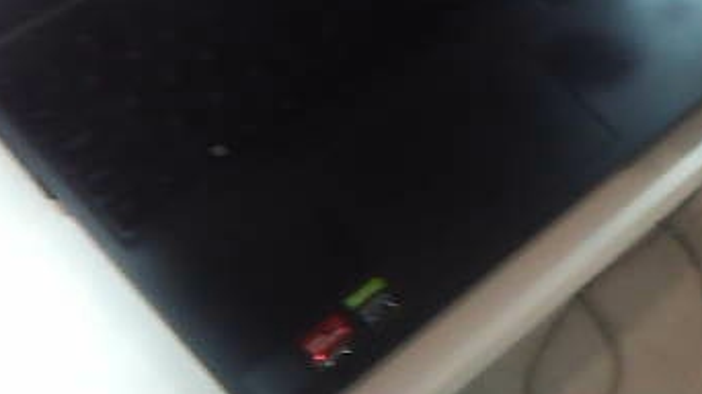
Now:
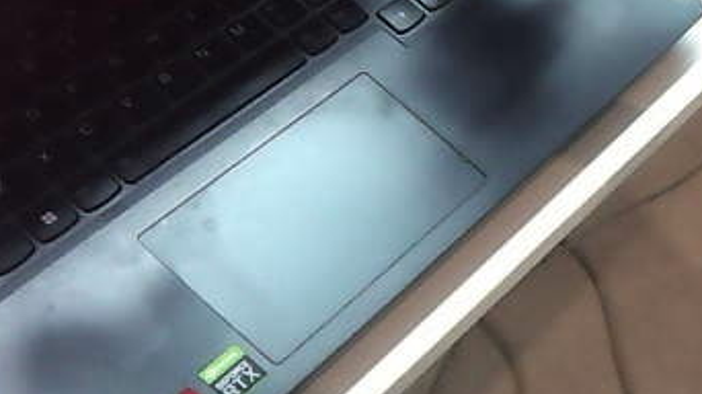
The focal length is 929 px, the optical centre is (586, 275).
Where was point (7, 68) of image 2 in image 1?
[186, 15]
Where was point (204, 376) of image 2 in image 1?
[348, 303]
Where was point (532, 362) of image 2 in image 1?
[632, 341]
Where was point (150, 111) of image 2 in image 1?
[311, 60]
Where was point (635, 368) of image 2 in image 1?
out of view
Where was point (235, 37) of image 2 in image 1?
out of view
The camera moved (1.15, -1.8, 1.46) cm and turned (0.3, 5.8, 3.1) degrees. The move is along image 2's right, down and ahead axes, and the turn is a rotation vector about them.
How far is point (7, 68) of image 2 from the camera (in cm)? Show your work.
Match in image 1: (186, 15)
Lens distortion: small
Without the rotation = (186, 15) rotated by (-0.3, -5.8, -3.1) degrees = (55, 33)
Disparity in x = 55 - 7 = 48 px
Pixels from centre = 55 - 586 = -531 px
Depth = (focal length * move right - pixels from centre * move ahead) / disparity = (929 * 1.15 - (-531) * 1.46) / 48 = (1068.35 - (-775.26)) / 48 = 1843.61 / 48 = 38.4 cm
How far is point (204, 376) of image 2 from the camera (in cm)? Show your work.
Match in image 1: (348, 303)
Lens distortion: small
Without the rotation = (348, 303) rotated by (-0.3, -5.8, -3.1) degrees = (247, 325)
Disparity in y = 325 - 376 = -51 px
Pixels from centre = 325 - 275 = 50 px
Depth = (focal length * move down - pixels from centre * move ahead) / disparity = (929 * (-1.8) - 50 * 1.46) / (-51) = (-1672.2 - 73) / (-51) = -1745.2 / (-51) = 34.2 cm
